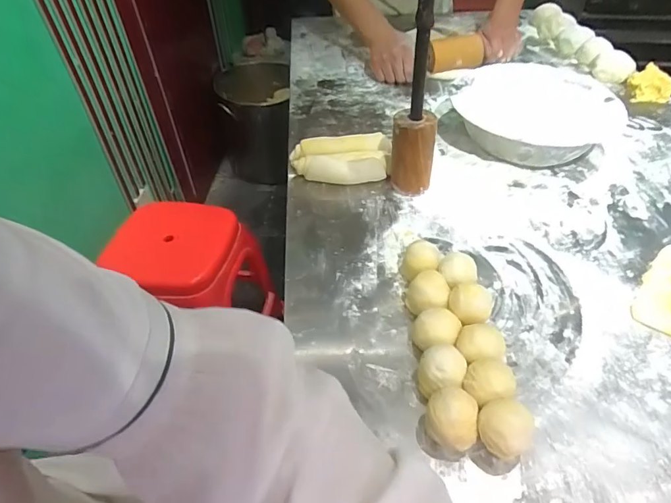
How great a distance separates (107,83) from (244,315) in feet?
3.749

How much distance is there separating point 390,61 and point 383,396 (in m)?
0.804

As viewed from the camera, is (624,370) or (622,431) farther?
(624,370)

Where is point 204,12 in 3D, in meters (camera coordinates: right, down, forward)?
(-0.548, -1.008, 1.900)

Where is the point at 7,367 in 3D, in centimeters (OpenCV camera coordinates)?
(-14.1, 5.0, 19.9)

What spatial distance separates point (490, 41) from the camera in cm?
97.7

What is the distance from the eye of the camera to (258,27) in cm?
240.1

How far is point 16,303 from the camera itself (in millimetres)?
204

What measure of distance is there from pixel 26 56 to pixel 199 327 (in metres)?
0.943

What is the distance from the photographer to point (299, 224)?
657 millimetres

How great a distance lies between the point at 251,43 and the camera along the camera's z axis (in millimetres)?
2284

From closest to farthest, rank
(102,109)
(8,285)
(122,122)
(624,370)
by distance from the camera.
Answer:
(8,285), (624,370), (102,109), (122,122)

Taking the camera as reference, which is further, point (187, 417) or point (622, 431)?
point (622, 431)

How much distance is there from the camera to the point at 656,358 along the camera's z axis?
467mm

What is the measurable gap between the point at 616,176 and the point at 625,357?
1.213ft

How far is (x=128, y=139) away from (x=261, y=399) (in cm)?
127.0

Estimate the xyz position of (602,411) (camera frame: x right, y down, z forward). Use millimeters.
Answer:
(271, 162, 430)

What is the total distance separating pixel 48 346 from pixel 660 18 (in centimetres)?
210.7

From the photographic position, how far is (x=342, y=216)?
670 millimetres

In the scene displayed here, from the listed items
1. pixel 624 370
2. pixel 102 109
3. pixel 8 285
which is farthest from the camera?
pixel 102 109

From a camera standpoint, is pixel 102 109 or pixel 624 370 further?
pixel 102 109

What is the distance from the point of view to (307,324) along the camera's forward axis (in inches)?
20.61

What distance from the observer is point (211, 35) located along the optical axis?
1.982 m
